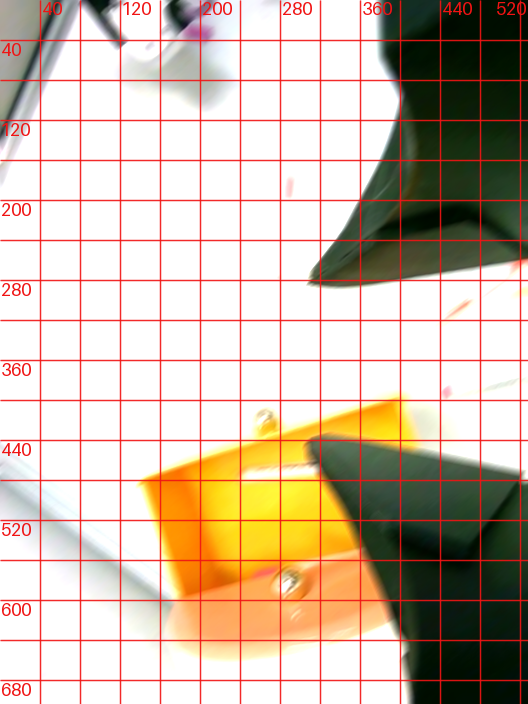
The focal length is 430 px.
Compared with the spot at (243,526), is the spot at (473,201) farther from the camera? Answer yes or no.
No
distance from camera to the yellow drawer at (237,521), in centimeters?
About 40.2 centimetres
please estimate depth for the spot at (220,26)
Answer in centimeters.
About 51.8 centimetres
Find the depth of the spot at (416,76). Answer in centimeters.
About 3.9 centimetres
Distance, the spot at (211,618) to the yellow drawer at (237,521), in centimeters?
About 11.5 centimetres
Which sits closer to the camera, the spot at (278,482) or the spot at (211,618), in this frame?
The spot at (211,618)
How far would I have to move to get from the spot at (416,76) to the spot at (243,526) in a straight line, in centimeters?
About 41.0 centimetres
